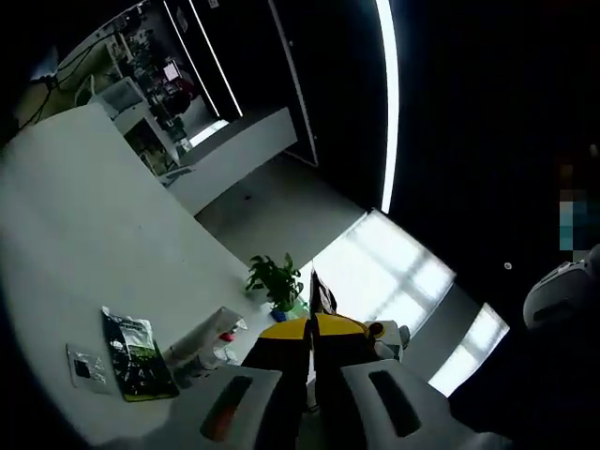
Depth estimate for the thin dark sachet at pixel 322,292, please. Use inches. The camera is 5.8 inches from the thin dark sachet at pixel 322,292.
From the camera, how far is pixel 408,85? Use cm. Its depth is about 144.0 centimeters.
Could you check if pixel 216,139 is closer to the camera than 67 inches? No
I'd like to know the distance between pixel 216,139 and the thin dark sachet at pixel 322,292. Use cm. Straight line: 324.7 centimeters.
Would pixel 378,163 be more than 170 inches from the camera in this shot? No
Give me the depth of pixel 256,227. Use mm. 3250 millimeters, roughly.
